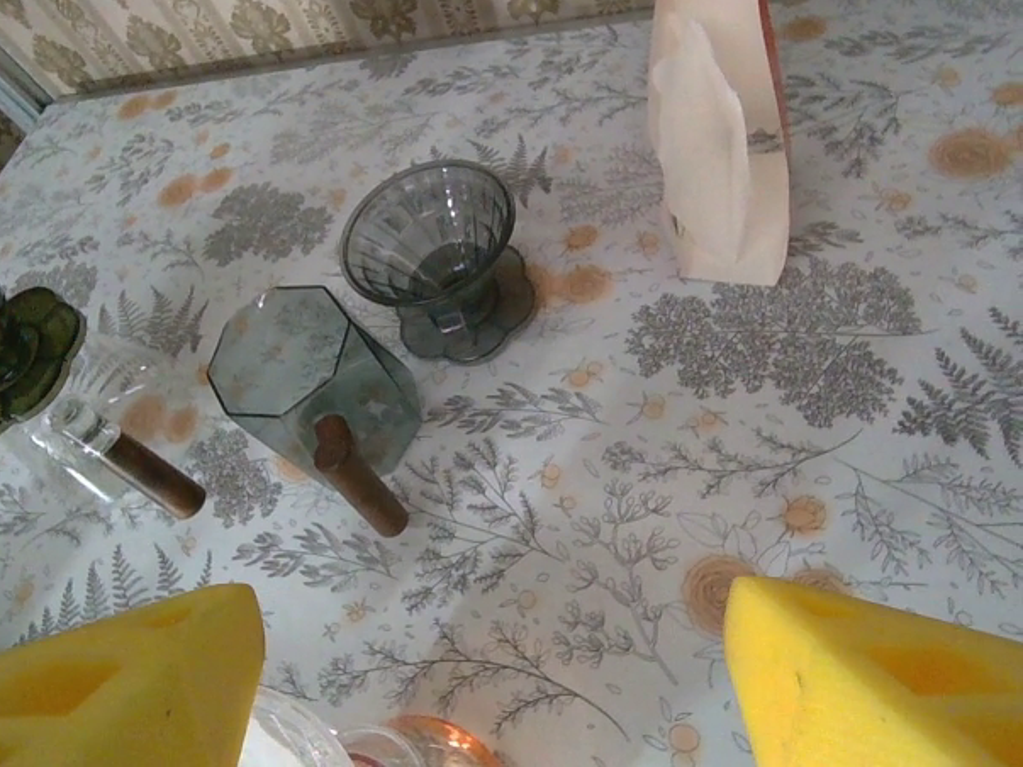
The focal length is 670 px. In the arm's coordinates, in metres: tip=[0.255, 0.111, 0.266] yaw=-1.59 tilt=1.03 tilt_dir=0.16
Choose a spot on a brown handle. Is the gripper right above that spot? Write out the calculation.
Brown handle: pixel (338, 460)
Going straight down, the gripper lands at: (652, 725)
Gap right in the picture ≈ -0.118 m
Gap up in the picture ≈ 0.106 m
Picture right, in the arm's axes = (cos(yaw), sin(yaw)) = (cos(-1.59), sin(-1.59)) = (-0.019, -1.000)
Picture up, in the arm's axes = (-sin(yaw), cos(yaw)) = (1.000, -0.019)
Move = gap right × picture right + gap up × picture up = -0.118 × (-0.019, -1.000) + 0.106 × (1.000, -0.019) = (0.108, 0.116) m
Goal = tip + move = (0.255, 0.111) + (0.108, 0.116) = (0.363, 0.227) m
Distance to move = √(0.108² + 0.116²) = 0.158 m
Lined up (within 0.02 m)? 0.158 ≥ 0.02, so no
